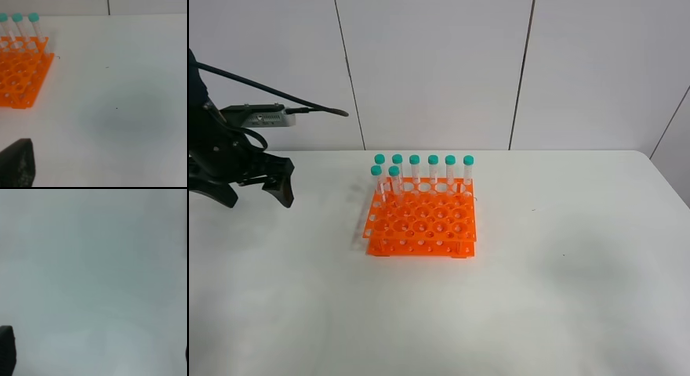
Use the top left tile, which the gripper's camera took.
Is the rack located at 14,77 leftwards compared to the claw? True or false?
true
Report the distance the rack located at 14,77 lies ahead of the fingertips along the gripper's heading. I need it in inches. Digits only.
14
